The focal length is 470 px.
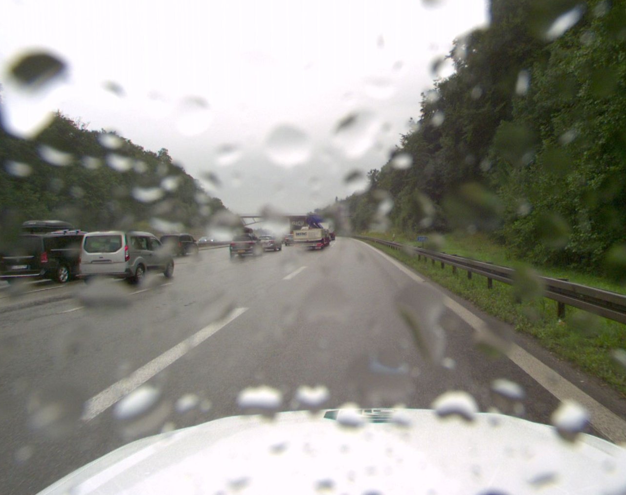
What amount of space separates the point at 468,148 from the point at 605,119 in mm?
38846

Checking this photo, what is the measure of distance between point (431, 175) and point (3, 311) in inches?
2520

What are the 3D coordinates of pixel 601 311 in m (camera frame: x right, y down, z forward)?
(3.33, 0.72, 5.18)

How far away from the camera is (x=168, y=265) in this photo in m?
19.1

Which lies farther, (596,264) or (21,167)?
(21,167)

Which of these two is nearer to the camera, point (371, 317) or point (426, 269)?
point (371, 317)

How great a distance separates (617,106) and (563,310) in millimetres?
8063

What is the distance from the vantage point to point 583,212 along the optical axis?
55.4 feet

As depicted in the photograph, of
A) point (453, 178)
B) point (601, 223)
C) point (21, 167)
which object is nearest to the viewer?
point (601, 223)

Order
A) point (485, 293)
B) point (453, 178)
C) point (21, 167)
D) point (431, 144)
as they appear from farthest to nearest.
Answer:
point (21, 167) > point (431, 144) > point (453, 178) > point (485, 293)

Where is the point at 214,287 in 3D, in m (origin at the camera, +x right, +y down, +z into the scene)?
(-2.79, 1.13, 14.19)

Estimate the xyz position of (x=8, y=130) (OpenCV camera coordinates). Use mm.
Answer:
(-50312, -19418, 83648)

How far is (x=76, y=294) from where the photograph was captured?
612 inches

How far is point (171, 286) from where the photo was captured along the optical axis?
1546 cm

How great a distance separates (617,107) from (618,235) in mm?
4347

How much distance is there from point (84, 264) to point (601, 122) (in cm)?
1693

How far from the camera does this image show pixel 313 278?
52.8 ft

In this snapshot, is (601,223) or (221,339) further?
(601,223)

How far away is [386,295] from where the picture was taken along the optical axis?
36.7 ft

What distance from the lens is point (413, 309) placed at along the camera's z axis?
9.13 meters

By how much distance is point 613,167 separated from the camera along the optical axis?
12545mm

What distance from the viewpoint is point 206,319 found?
8838 millimetres

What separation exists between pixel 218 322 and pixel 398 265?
13.4 metres
